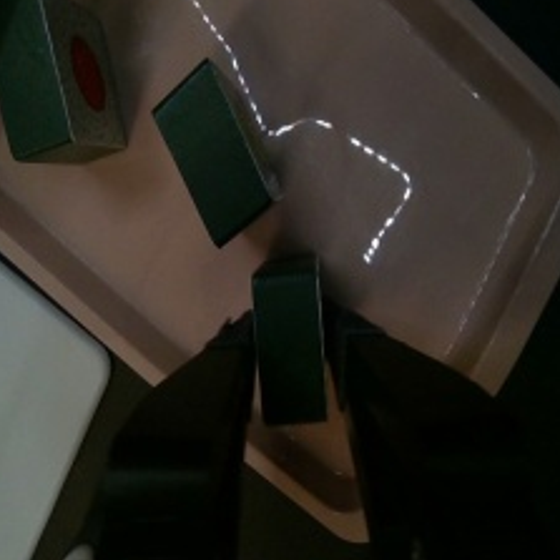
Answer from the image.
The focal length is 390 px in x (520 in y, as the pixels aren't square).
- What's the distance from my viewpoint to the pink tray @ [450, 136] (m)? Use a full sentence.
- The estimated depth of the pink tray @ [450, 136] from the camera is 0.144 m.
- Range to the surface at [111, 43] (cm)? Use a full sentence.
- The surface at [111, 43] appears at a camera distance of 14.4 cm.
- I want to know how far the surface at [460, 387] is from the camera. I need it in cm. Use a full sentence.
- The camera is separated from the surface at [460, 387] by 8.5 cm.
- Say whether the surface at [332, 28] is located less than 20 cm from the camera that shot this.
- yes
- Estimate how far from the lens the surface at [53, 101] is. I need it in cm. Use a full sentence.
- The estimated depth of the surface at [53, 101] from the camera is 11.1 cm.
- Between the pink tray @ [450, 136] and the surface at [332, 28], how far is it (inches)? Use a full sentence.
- The direct distance between the surface at [332, 28] and the pink tray @ [450, 136] works out to 2.0 in.
